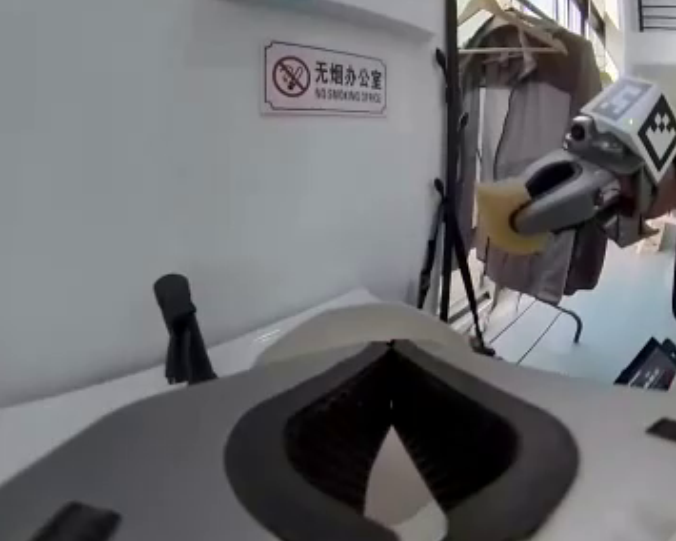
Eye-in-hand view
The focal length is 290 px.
Question: How far does the camera sit from the sponge near x=501, y=218? (Unit: mm) Tell me briefly.
Answer: 227 mm, roughly.

Question: i need the depth for point x=452, y=92
(Unit: mm) Tell me briefly.
Answer: Estimated at 502 mm.

Question: At what distance from the camera does point x=564, y=248 appear? (Unit: mm) Tell me briefly.
Answer: It's 584 mm away.

